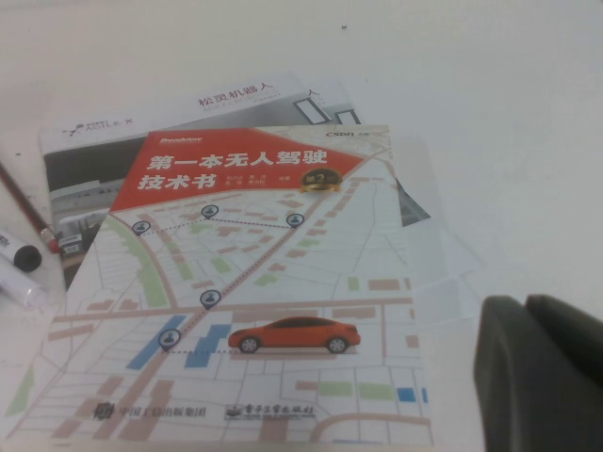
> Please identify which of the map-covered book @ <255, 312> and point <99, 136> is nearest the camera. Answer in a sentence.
The map-covered book @ <255, 312> is nearer.
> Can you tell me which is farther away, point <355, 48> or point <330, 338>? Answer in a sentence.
Point <355, 48> lies farther out.
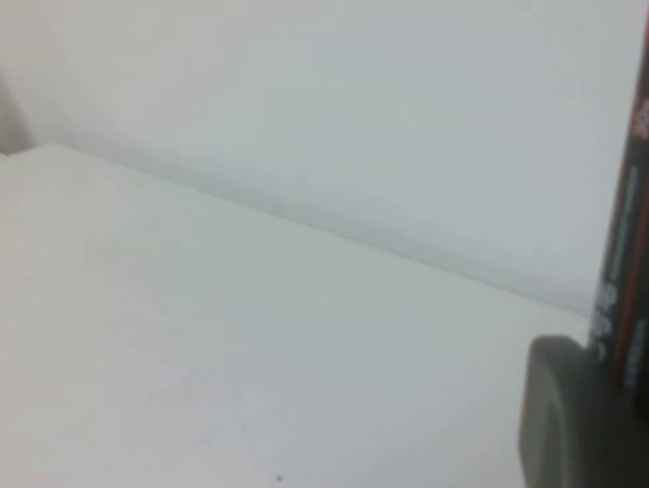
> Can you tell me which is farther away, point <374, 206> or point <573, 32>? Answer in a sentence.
Point <374, 206> lies farther out.
